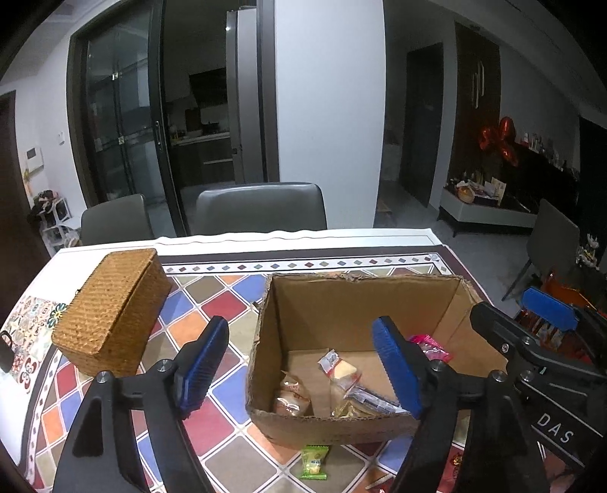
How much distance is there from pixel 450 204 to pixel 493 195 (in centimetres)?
55.4

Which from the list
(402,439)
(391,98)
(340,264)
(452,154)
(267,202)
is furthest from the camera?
(391,98)

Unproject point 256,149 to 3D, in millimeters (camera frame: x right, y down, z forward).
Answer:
(-264, -646, 1276)

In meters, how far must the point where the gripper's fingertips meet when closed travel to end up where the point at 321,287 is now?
0.116

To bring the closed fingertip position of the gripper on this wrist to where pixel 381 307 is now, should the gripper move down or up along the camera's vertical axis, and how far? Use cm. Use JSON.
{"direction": "down", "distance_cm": 2.3}

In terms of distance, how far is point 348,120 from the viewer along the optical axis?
1085mm

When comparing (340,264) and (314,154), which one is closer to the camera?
(340,264)

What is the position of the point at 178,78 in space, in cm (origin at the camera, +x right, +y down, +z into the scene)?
(-177.0, -258.9, 226.8)

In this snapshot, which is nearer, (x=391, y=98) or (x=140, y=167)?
(x=140, y=167)

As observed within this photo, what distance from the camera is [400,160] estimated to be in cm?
305.5

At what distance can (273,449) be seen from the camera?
0.681 feet

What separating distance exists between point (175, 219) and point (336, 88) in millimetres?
1338

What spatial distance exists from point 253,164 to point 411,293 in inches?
52.56

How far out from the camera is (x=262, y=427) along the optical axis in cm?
14.8

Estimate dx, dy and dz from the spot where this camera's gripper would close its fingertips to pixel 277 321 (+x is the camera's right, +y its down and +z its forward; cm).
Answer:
(-2.8, 4.2, 14.5)

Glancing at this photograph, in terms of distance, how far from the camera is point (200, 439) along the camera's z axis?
20.9cm

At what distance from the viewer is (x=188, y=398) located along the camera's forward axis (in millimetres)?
65

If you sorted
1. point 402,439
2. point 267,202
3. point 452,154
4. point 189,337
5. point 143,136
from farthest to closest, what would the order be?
point 452,154 → point 143,136 → point 267,202 → point 189,337 → point 402,439

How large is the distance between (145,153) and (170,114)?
2.342 m

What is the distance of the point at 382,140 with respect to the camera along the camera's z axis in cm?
115.2

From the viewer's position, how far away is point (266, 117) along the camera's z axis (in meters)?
1.062

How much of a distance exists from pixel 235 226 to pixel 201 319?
320 millimetres

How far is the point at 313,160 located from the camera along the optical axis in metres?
1.218

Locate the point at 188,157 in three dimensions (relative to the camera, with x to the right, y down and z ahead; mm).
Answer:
(-1626, -1447, 2879)

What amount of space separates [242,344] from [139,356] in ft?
0.604

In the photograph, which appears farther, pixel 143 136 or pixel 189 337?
pixel 143 136

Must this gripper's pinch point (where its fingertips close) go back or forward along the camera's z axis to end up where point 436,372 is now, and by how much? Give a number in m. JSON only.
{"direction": "back", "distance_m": 0.062}
